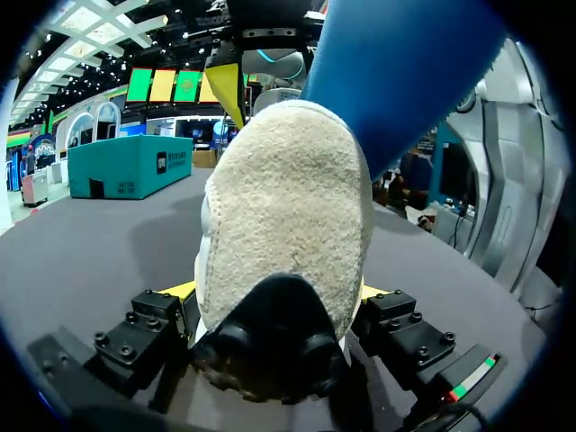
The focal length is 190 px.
How far does the camera sit from the spot at 387,211? Answer in cm. Number only.
Answer: 45.9
Find the depth of the spot at 214,150. Answer in cm. Number only.
Answer: 329.0
Is the spot at 293,243 more distant from the camera than 3 centimeters? Reply YES or NO.
Answer: YES
Which lies at the greater depth: the spot at 211,257 or the spot at 157,116?
Answer: spot at 157,116
Please give distance of the spot at 341,198 from the spot at 214,150. Answer in cm. Number only.
Answer: 366.0
Camera-to-spot at 341,198 range? Answer in cm. Number only.
Answer: 6.3
Tell me the distance from the viewpoint to the spot at 237,264. Answer in cm. Number only.
Answer: 5.9
Determine the distance from the spot at 237,264 to the spot at 387,211. Answer in cm. Number only.
Answer: 50.3
